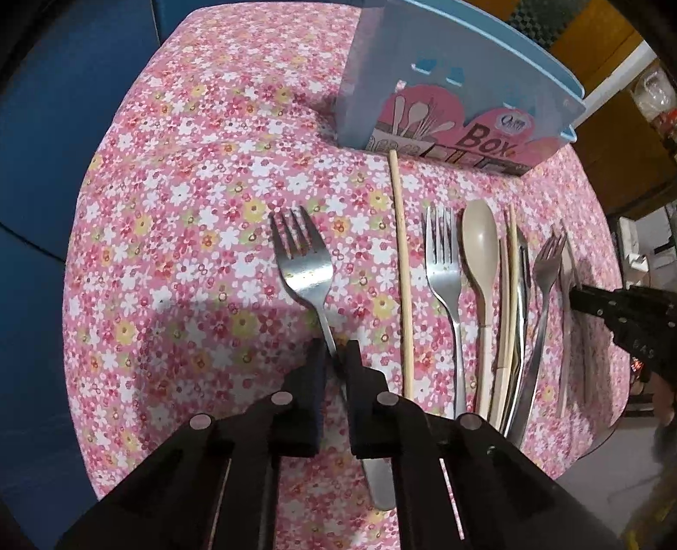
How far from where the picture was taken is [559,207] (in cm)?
19.5

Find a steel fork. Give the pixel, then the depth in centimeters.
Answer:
(303, 260), 13.0 centimeters

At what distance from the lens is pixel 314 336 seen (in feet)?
0.411

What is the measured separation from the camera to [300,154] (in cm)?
15.1

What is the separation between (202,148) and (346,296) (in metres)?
0.128

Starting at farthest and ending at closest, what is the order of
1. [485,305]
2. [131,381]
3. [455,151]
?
[455,151], [485,305], [131,381]

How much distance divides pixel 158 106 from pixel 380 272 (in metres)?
0.205

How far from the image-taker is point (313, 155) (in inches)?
5.98

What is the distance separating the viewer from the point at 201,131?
0.143m

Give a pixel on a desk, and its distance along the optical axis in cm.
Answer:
(188, 173), 13.3 cm

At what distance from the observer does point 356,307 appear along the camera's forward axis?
132 mm

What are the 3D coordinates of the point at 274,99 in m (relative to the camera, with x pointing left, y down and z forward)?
(0.047, -0.130, 0.162)

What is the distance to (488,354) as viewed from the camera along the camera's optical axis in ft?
0.434

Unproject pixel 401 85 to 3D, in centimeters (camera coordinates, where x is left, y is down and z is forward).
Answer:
(-3.3, -10.0, 11.2)

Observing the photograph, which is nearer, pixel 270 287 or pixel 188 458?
pixel 188 458

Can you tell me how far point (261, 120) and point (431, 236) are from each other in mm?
136

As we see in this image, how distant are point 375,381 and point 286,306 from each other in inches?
2.26

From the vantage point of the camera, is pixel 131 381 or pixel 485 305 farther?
pixel 485 305

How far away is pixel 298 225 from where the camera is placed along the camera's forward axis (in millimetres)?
137
